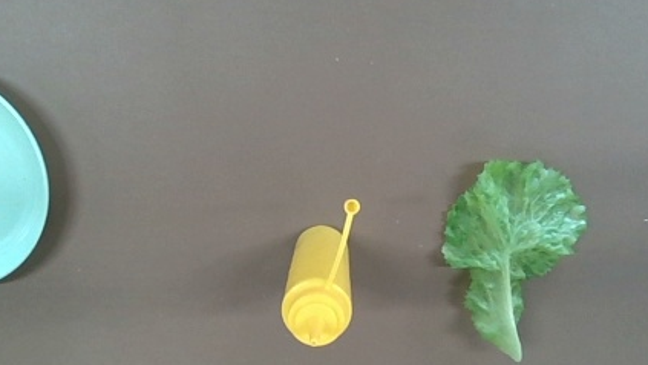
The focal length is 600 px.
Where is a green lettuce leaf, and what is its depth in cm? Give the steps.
Position in the image: (520, 220)
Opposite edges: (472, 311), (543, 165)
Span in the image = √((543 - 472)² + (311 - 165)²) = 162 px
Actual span ≈ 14.0 cm
Distance from the camera = focal length · actual span / span in the image = 600 · 14.0 / 162 = 51.9 cm
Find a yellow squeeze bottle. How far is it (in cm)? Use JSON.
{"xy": [319, 281], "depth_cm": 39.7}
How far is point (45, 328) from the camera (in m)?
0.572
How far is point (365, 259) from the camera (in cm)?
54.0
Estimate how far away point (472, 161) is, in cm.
51.2
